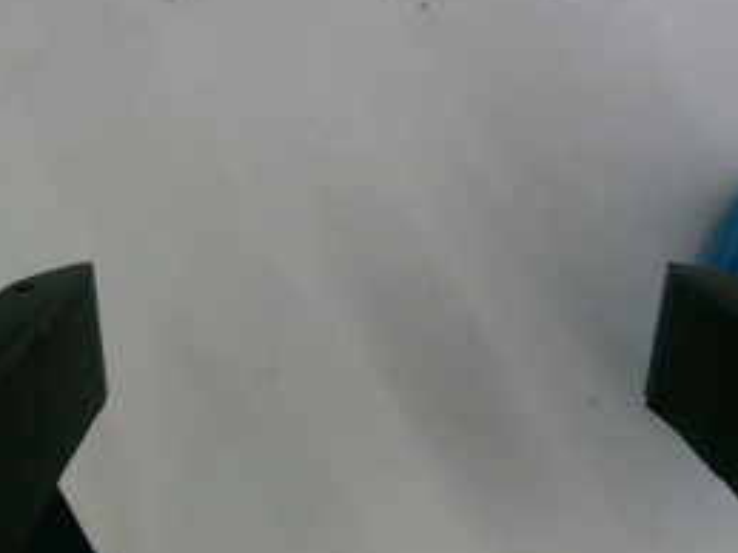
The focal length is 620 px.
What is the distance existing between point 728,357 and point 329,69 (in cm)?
14.8

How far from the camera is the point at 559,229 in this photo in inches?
7.72

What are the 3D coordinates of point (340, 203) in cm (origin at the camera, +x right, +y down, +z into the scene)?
(-0.9, -2.3, 19.9)

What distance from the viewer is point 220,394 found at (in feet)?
0.669

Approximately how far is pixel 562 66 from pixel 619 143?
29 mm

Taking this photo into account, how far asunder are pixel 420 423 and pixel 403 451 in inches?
0.42

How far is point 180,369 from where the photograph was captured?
0.670ft

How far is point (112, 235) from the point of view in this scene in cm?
20.3

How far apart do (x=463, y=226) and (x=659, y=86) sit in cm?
7.2

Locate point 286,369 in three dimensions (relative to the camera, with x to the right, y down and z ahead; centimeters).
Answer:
(-2.7, 3.0, 20.2)

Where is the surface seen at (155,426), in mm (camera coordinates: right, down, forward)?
(-72, 50, 206)

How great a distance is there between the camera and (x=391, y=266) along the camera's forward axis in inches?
7.84

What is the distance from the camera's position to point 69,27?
7.85 inches

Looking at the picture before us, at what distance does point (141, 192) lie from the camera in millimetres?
202

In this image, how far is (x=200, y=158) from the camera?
200 millimetres

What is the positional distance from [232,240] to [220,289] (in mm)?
16

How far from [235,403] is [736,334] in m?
0.155

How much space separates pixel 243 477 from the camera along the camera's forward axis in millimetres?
205
